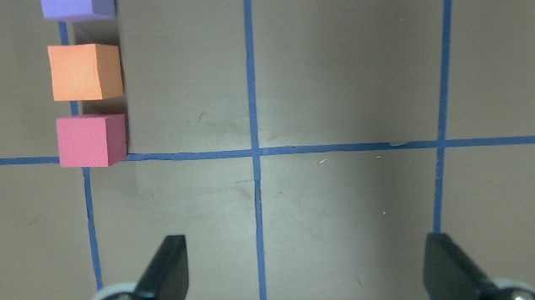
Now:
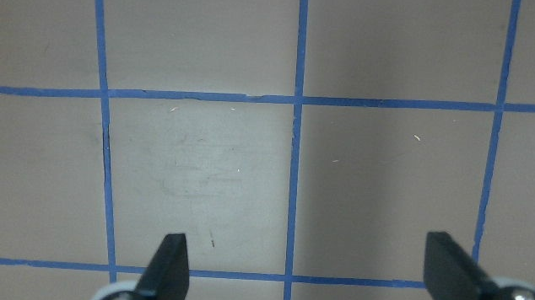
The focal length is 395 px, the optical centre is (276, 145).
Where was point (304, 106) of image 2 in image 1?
[446, 149]
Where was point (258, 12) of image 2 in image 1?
[401, 66]
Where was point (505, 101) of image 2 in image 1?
out of view
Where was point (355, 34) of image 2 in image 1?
[495, 80]
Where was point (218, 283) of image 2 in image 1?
out of view
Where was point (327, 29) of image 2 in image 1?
[468, 76]
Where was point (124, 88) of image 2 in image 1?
[274, 146]
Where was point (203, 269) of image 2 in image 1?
out of view
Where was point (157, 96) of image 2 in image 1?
[305, 151]
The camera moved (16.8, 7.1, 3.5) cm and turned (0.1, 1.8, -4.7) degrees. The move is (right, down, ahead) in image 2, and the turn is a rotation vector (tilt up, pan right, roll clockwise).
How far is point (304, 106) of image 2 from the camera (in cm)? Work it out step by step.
In image 1: (446, 149)
Lens distortion: small
With the camera's turn undone = (446, 149) rotated by (-0.1, -1.8, 4.7) degrees = (431, 163)
Shift in x = 431 − 304 = 127 px
Pixels from centre = 431 − 276 = 155 px
Depth = (focal length × move right − pixels from centre × move ahead) / shift = (395 × 16.8 − 155 × 3.5) / 127 = (6636 − 542.5) / 127 = 6093.5 / 127 = 48.0 cm
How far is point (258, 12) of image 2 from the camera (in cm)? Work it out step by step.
In image 1: (401, 66)
Lens distortion: small
With the camera's turn undone = (401, 66) rotated by (-0.1, -1.8, 4.7) degrees = (393, 77)
Shift in x = 393 − 258 = 135 px
Pixels from centre = 393 − 276 = 117 px
Depth = (focal length × move right − pixels from centre × move ahead) / shift = (395 × 16.8 − 117 × 3.5) / 135 = (6636 − 409.5) / 135 = 6226.5 / 135 = 46.1 cm
